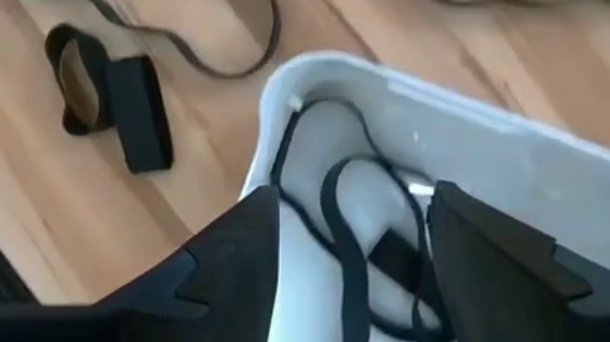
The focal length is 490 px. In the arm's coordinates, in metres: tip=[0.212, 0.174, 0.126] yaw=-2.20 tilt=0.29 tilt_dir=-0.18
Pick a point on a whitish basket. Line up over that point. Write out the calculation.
Whitish basket: pixel (544, 181)
Spot straight below the gripper: (369, 131)
Gap right in the image ≈ 0.086 m
Gap up in the image ≈ -0.023 m
Image right, in the arm's axes = (cos(yaw), sin(yaw)) = (cos(-2.20), sin(-2.20)) = (-0.589, -0.808)
Image up, in the arm's axes = (-sin(yaw), cos(yaw)) = (0.808, -0.589)
Move = gap right · image right + gap up · image up = 0.086 · (-0.589, -0.808) + (-0.023) · (0.808, -0.589) = (-0.069, -0.056) m
New position = tip + move = (0.212, 0.174) + (-0.069, -0.056) = (0.143, 0.118) m
Distance to move = √((-0.069)² + (-0.056)²) = 0.089 m
Lined up before the move (within 0.02 m)? 0.089 ≥ 0.02, so no
